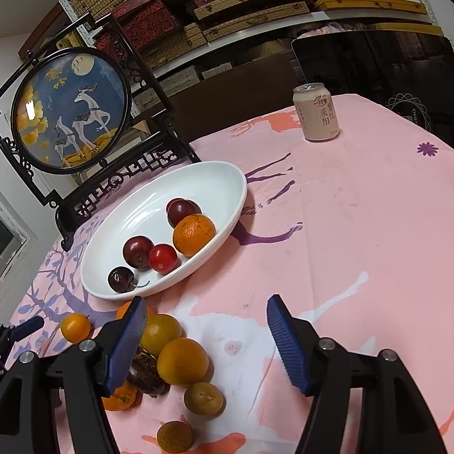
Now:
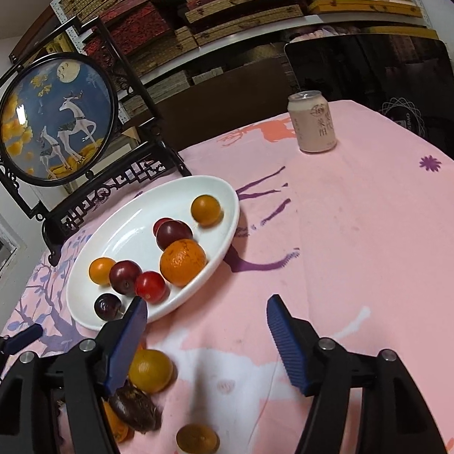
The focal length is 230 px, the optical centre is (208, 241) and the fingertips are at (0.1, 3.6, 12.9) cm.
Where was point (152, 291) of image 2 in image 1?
[164, 261]
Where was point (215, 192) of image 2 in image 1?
[224, 175]
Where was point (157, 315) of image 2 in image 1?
[169, 283]
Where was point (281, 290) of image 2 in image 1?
[285, 259]
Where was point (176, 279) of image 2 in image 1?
[187, 249]
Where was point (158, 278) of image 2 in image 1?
[170, 250]
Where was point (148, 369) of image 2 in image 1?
[158, 332]
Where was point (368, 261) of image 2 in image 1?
[365, 233]
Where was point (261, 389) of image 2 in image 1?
[266, 349]
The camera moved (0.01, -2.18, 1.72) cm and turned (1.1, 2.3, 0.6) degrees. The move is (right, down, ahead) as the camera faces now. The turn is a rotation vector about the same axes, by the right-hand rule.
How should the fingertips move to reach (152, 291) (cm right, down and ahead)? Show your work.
In image 1: (164, 261)
Lens distortion: small
Without the rotation = (164, 261) rotated by (-1.1, -2.3, -0.6) degrees = (154, 266)
Shift in y = 266 − 291 = -25 px
Pixels from centre = 266 − 241 = 25 px
Depth = (focal length × move down − pixels from centre × move ahead) / shift = (230 × (-2.18) − 25 × 1.72) / (-25) = (-501.4 − 43) / (-25) = -544.4 / (-25) = 21.8 cm
Right of the camera ≈ -5.6 cm
Down from the camera ≈ 5.0 cm
From the fingertips = (right, down, depth) − fingertips = (-5.6, 5.0, 21.8) − (0.1, 3.6, 12.9) = (-5.7, 1.4, 8.9) cm
If I closed now, would that point be between the fingertips? no
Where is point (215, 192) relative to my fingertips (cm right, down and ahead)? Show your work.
In image 1: (224, 175)
Lens distortion: too large to triangulate
Estimated depth ≈ 29.7 cm
Right of the camera ≈ 0.9 cm
Down from the camera ≈ -6.5 cm
From the fingertips = (right, down, depth) − fingertips = (0.9, -6.5, 29.7) − (0.1, 3.6, 12.9) = (0.8, -10.1, 16.8) cm
If I closed now, would that point be between the fingertips? no
